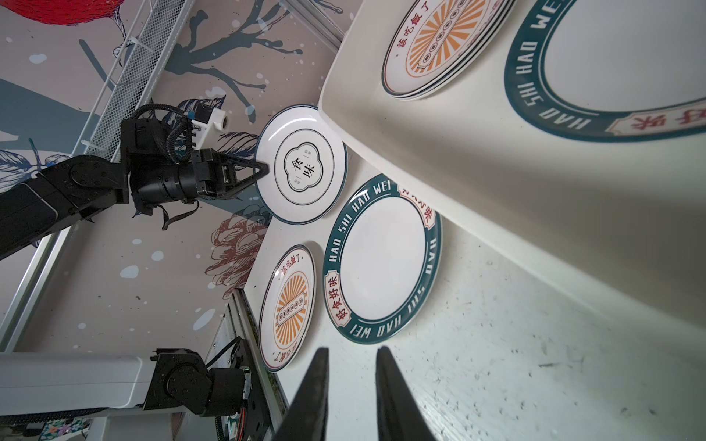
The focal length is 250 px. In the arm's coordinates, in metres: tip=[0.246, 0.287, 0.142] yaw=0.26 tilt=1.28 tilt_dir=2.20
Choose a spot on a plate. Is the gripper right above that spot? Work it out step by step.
Plate: pixel (300, 147)
Where the gripper would land: (500, 379)
Offset right in the picture ~ -0.175 m
Offset up in the picture ~ 0.315 m
Picture right, in the arm's axes = (cos(yaw), sin(yaw)) = (cos(0.26), sin(0.26)) = (0.966, 0.257)
Picture up, in the arm's axes = (-sin(yaw), cos(yaw)) = (-0.257, 0.966)
Move = offset right * picture right + offset up * picture up = -0.175 * (0.966, 0.257) + 0.315 * (-0.257, 0.966) = (-0.250, 0.259) m
Target = tip + move = (0.246, 0.287) + (-0.250, 0.259) = (-0.004, 0.546) m
Distance to move = sqrt((-0.250)**2 + 0.259**2) = 0.360 m
Lined up (within 0.02 m)? 0.360 >= 0.02, so no
